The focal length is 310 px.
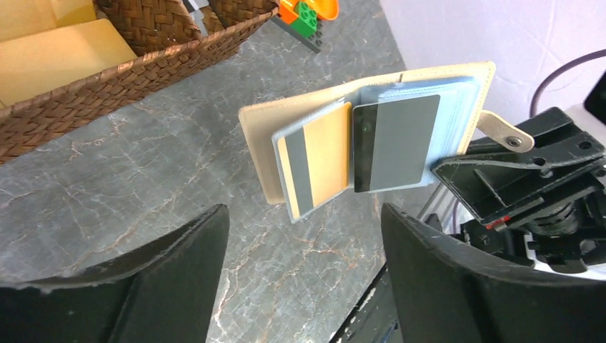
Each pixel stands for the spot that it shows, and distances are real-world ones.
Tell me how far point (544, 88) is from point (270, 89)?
546 mm

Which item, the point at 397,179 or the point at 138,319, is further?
the point at 397,179

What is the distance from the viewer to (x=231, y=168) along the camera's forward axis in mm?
296

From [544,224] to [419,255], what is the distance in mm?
283

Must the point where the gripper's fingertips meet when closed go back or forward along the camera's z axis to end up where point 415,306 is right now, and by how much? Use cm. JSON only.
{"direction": "back", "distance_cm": 5.1}

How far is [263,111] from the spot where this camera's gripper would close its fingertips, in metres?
0.067

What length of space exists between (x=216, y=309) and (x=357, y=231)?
0.218m

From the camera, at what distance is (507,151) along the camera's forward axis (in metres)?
0.240

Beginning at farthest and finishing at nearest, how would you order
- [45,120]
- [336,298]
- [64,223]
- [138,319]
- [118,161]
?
[336,298], [118,161], [64,223], [45,120], [138,319]

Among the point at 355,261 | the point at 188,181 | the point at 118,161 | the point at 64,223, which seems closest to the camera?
the point at 64,223

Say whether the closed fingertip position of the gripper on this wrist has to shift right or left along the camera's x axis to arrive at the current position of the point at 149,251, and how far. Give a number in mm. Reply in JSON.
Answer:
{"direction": "left", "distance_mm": 45}

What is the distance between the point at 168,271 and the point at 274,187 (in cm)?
13.2

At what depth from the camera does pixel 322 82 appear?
438 mm

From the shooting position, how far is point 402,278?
11.2 centimetres

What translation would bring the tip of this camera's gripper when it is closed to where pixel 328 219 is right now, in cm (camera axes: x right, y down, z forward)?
(2.7, 3.8, 22.9)

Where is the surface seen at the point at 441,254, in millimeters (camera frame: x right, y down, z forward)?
(36, 22, 84)

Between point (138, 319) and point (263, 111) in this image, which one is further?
point (263, 111)

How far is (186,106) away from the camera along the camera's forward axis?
0.905ft

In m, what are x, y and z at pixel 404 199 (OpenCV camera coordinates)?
(0.167, 0.046, 0.533)

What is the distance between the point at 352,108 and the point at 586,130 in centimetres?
19.6

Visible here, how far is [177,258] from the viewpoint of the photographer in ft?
0.299

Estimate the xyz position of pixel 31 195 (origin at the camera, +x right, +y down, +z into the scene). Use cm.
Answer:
(-16.9, 1.4, 18.7)

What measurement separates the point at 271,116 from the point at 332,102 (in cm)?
3.7

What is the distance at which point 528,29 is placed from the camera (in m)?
0.566

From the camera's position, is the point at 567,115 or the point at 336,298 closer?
the point at 567,115

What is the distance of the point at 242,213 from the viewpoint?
11.53 inches

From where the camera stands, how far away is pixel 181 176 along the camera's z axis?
0.259m
